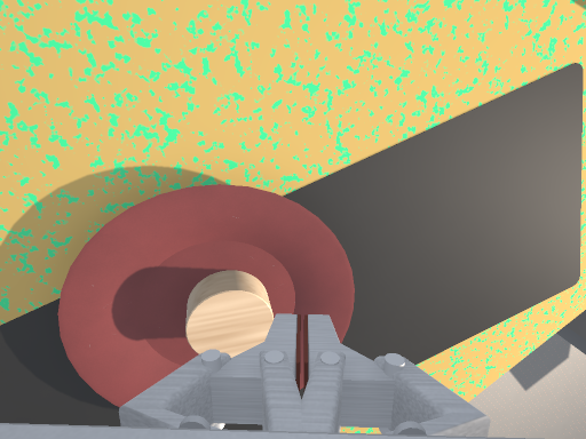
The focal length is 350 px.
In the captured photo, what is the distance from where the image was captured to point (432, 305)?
0.941 feet

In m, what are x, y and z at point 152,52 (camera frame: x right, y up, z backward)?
(-0.070, 0.084, -0.174)

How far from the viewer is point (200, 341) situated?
21.2 centimetres

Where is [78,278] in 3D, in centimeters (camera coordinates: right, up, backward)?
(-12.0, -3.3, -19.3)

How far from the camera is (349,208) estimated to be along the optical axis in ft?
0.767

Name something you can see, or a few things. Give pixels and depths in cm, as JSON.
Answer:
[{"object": "plate", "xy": [168, 260], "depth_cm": 21.3}, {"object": "cylinder", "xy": [228, 313], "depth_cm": 20.9}]

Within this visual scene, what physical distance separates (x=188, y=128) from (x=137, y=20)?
0.180ft

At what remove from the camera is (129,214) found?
185 mm

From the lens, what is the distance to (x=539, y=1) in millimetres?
210

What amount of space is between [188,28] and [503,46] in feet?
0.619

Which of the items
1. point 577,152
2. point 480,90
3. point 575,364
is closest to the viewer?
point 480,90

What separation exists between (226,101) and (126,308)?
5.52 inches

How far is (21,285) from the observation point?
0.202 metres

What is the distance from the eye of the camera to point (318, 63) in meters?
0.194

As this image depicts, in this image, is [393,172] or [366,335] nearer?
[393,172]

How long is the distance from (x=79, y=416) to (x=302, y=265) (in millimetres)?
194

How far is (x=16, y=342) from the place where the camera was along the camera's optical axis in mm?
214

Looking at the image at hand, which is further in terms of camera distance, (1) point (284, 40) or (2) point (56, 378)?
(2) point (56, 378)
